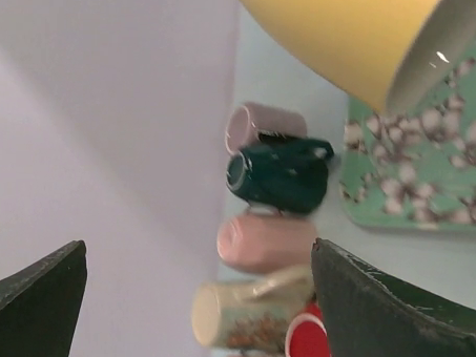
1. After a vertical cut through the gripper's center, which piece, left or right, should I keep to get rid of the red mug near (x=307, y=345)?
left
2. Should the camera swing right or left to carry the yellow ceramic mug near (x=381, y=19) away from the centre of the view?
left
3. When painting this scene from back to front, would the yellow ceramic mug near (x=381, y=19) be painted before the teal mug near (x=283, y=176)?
no
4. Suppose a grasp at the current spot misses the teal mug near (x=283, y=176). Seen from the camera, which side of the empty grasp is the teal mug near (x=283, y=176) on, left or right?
right
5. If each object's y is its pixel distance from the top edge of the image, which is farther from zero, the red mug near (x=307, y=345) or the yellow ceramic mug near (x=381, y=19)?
the red mug
